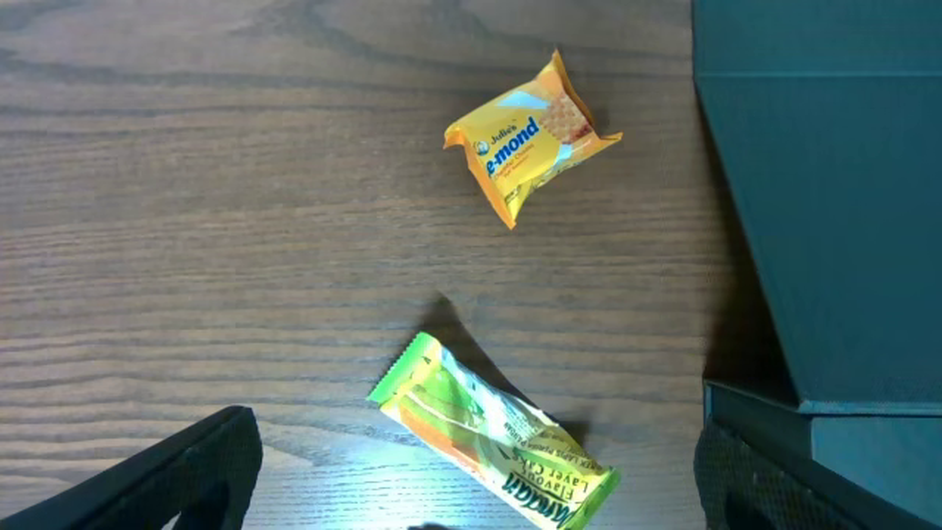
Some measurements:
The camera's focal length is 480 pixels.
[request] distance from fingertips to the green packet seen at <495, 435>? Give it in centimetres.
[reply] 14.9 centimetres
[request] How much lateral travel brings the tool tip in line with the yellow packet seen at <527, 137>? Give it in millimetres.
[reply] 26 millimetres to the right
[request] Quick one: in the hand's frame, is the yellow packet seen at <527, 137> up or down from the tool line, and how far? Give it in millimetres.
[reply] 25 millimetres up
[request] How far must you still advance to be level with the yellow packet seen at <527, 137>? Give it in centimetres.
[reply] 16.9 centimetres
